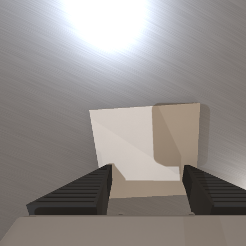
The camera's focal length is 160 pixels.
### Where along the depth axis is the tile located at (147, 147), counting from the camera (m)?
0.132m

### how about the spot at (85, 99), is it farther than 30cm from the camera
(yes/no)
no

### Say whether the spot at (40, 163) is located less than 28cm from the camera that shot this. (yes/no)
yes

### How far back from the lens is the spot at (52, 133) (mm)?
140mm

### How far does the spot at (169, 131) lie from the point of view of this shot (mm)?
126mm

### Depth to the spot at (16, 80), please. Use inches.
5.1in

